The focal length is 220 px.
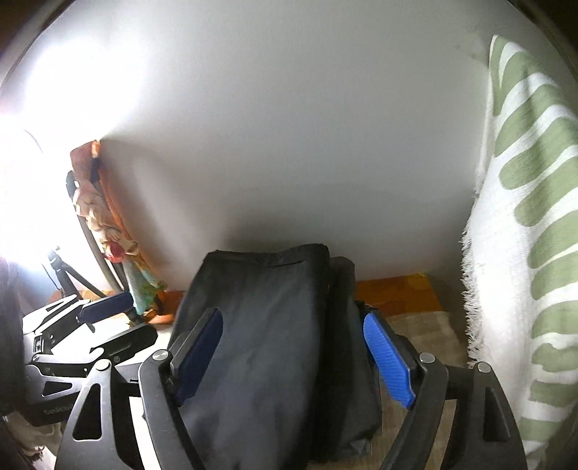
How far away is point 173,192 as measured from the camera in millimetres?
260

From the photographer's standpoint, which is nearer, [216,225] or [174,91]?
[174,91]

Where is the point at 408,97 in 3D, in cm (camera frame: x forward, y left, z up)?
(17.8, -12.9, 16.4)

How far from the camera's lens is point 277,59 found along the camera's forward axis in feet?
0.541

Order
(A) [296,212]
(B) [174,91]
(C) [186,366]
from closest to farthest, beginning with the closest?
(C) [186,366], (B) [174,91], (A) [296,212]

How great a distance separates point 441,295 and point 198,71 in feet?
1.617

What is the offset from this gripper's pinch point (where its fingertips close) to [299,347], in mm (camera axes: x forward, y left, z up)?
(36, -6, -42)

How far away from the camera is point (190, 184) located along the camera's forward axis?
254 mm

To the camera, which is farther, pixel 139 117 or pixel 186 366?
pixel 139 117

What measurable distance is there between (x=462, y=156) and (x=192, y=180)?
1.162 ft

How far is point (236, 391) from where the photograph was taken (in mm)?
155

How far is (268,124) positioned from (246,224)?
0.135 meters

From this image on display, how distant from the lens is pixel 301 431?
11.9 cm

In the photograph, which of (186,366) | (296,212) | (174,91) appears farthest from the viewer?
(296,212)

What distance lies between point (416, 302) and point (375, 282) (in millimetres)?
79

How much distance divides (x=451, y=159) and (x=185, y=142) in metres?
0.330

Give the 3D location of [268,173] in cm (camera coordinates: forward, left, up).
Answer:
(25.1, 2.4, 8.7)

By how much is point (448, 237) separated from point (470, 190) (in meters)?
0.089

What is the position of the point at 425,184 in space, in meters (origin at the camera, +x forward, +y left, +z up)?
(0.247, -0.177, 0.083)

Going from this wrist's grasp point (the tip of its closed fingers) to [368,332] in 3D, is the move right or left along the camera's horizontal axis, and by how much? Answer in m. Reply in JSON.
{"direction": "right", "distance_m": 0.040}

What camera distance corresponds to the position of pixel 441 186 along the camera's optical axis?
0.801 ft

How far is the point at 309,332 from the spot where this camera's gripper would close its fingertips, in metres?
0.056

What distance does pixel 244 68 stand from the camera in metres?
0.168

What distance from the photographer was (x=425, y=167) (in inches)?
9.10

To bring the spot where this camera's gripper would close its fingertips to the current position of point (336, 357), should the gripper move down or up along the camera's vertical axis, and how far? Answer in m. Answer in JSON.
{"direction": "down", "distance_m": 0.052}

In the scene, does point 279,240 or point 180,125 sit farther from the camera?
point 279,240

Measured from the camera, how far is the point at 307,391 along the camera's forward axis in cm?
13.8
